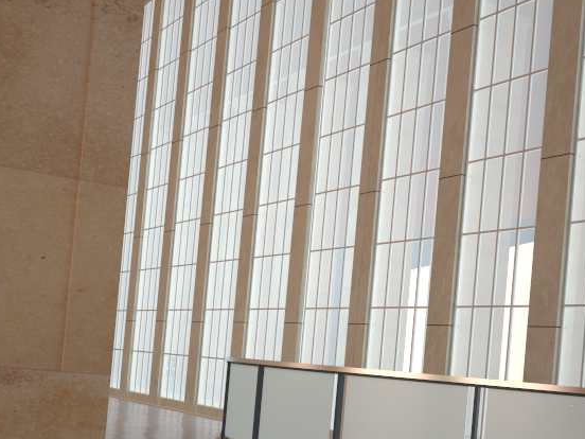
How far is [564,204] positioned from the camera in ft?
62.8

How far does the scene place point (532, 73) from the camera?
20792 mm

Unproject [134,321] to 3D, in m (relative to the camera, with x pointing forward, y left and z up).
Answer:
(38.44, 6.55, -4.21)

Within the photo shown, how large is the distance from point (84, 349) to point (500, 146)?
44.5 ft

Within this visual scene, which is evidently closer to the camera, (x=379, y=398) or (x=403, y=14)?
(x=379, y=398)

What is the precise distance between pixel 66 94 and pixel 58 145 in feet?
1.81

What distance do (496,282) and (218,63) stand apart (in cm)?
1715

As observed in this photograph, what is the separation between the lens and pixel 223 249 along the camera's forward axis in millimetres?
32489

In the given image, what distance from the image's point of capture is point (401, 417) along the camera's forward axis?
43.8ft

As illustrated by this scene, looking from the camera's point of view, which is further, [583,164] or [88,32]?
[583,164]

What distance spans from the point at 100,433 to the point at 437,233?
542 inches

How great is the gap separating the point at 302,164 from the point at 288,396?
545 inches

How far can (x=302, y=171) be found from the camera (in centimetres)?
2832

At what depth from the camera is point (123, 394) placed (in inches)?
1503

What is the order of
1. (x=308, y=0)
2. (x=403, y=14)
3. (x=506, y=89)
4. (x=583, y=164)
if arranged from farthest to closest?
(x=308, y=0) > (x=403, y=14) > (x=506, y=89) > (x=583, y=164)

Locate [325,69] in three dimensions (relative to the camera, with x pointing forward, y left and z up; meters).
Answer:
(28.29, -0.97, 4.34)

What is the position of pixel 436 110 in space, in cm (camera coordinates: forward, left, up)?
(2352, -351, 262)

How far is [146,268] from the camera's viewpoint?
38177 mm

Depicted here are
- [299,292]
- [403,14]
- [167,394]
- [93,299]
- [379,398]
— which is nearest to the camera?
[93,299]

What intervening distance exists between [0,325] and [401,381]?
6.15m

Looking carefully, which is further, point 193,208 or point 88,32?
point 193,208

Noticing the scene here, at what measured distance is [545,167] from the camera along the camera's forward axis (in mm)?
19809

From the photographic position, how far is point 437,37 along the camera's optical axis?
23.9 meters
